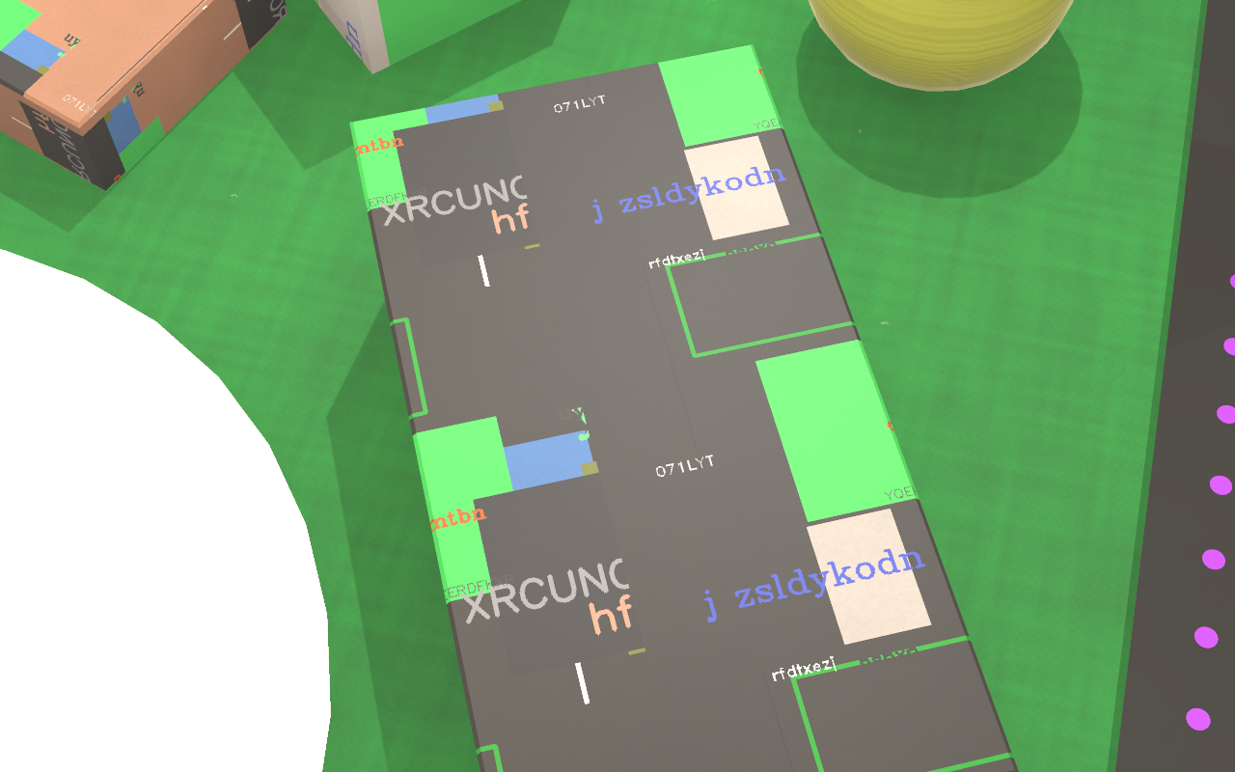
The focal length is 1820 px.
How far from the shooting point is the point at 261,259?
0.441 meters

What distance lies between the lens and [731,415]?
13.43 inches

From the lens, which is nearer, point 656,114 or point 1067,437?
point 656,114

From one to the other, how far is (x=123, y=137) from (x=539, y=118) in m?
0.124

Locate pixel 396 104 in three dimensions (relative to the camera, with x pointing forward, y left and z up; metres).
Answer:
(0.466, 0.056, 0.072)

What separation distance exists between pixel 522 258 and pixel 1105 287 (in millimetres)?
151

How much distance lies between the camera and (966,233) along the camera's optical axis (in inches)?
17.32

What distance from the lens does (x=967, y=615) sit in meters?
0.387

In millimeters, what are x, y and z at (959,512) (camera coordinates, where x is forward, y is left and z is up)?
(400, -75, -28)

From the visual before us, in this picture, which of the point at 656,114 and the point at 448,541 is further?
the point at 656,114

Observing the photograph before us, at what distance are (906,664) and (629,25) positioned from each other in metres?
0.222

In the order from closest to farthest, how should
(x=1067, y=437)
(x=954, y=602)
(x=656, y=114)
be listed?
1. (x=954, y=602)
2. (x=656, y=114)
3. (x=1067, y=437)

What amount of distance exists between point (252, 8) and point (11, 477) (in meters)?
0.139

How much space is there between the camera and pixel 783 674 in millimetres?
314

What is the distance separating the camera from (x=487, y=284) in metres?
0.358

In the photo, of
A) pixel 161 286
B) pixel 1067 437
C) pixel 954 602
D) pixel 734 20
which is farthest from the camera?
pixel 734 20

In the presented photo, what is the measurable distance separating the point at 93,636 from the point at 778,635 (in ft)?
0.504

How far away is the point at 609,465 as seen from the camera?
0.336 metres

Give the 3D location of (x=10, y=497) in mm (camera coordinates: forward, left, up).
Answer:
(401, 134, -25)

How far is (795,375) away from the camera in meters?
0.345

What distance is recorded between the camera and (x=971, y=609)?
38.8 cm

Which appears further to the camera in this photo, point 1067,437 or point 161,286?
point 161,286

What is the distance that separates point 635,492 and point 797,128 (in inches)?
6.16
